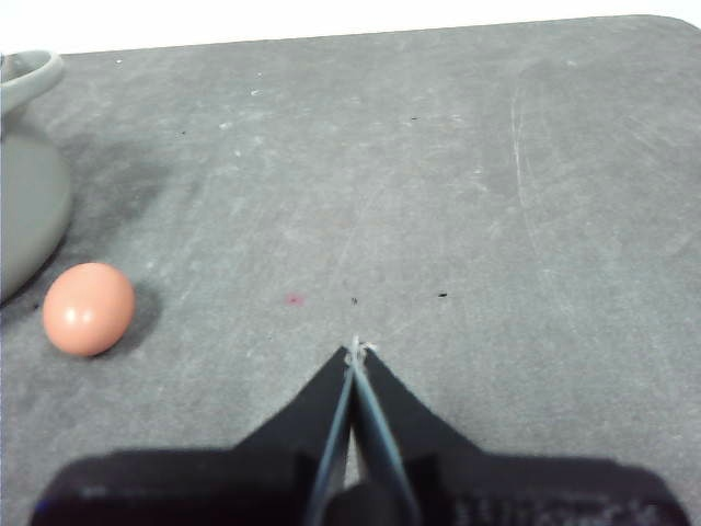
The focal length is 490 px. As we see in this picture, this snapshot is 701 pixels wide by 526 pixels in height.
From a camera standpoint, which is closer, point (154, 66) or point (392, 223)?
point (392, 223)

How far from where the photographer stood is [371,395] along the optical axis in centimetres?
9.9

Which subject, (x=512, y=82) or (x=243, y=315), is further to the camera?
(x=512, y=82)

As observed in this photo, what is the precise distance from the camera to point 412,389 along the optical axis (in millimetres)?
241

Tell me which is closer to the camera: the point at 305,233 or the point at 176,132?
the point at 305,233

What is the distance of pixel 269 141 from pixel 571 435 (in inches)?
13.66

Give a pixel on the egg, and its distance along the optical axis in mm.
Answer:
[89,308], 251 mm

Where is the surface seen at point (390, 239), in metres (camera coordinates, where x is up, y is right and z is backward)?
(0.015, 0.021, -0.332)

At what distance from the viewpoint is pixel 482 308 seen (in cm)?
27.9

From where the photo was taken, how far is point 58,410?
0.803ft

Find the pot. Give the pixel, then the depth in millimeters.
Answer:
(27, 208), 291 millimeters

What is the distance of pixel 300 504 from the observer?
6.1 centimetres

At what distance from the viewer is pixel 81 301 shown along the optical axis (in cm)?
25.2

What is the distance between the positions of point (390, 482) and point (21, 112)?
30.4cm

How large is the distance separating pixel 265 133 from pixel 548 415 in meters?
0.354

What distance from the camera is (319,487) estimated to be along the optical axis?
0.077 meters

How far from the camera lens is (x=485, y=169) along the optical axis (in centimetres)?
39.3

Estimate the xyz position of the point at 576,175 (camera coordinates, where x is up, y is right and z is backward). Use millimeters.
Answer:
(65, 165, -376)

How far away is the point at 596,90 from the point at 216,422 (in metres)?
0.467
